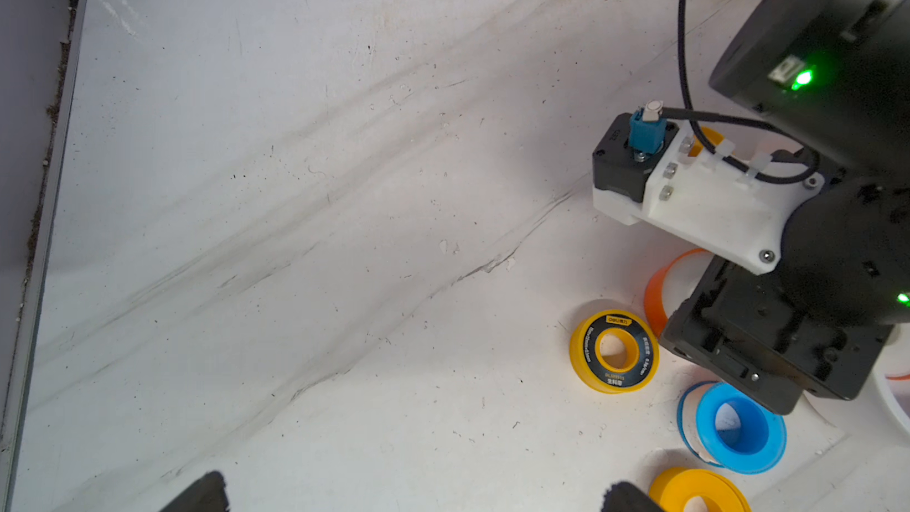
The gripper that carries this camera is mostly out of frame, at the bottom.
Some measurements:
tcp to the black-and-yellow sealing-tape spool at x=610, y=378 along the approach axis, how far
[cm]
14 cm

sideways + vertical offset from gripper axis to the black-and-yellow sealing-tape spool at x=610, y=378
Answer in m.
right: 0.12 m; down: 0.08 m

